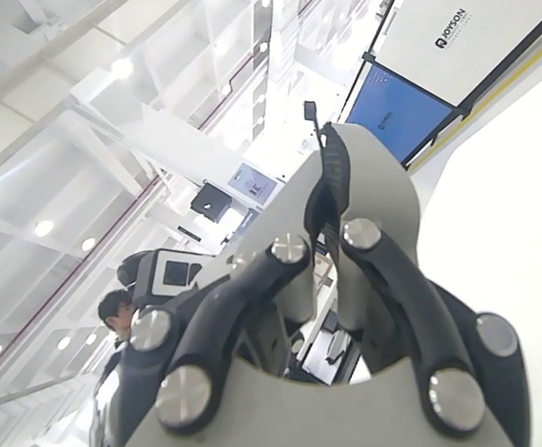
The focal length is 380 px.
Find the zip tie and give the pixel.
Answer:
(316,126)

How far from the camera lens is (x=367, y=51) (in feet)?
9.354

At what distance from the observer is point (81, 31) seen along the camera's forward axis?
12.208ft

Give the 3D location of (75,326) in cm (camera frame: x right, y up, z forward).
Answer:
(-291.2, -148.0, 646.6)

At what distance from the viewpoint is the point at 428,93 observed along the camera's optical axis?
109.75 inches

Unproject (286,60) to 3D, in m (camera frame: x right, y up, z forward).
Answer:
(0.318, 2.903, 5.871)

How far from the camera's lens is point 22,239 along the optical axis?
500.3 centimetres

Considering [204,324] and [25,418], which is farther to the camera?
[25,418]

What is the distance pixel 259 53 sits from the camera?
6000 mm

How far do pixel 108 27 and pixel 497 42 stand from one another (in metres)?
3.827

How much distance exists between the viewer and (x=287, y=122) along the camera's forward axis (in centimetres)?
609.9

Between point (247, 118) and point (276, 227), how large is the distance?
655.4 centimetres

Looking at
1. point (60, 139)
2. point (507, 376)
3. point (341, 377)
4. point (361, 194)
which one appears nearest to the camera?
point (507, 376)

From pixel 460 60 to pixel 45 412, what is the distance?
7.229 meters

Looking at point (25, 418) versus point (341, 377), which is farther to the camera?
point (25, 418)

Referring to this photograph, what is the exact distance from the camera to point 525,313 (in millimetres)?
263

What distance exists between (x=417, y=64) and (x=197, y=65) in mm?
3667

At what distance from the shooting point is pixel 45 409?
633.6cm
